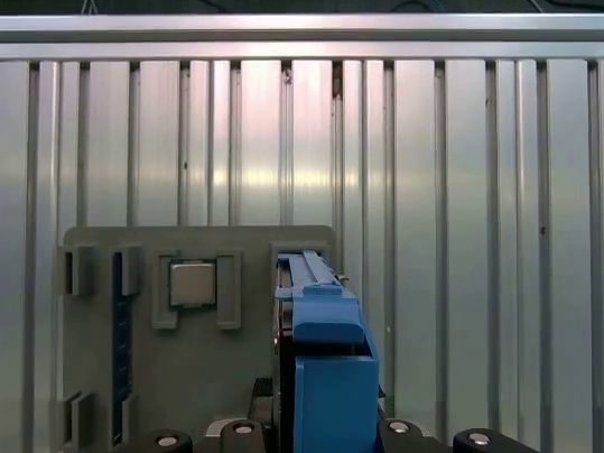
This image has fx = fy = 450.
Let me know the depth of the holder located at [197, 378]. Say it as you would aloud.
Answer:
thirty-three centimetres
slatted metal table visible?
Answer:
yes
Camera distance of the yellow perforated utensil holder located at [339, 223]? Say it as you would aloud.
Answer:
no yellow perforated utensil holder in this image
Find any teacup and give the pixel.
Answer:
can't see any teacup
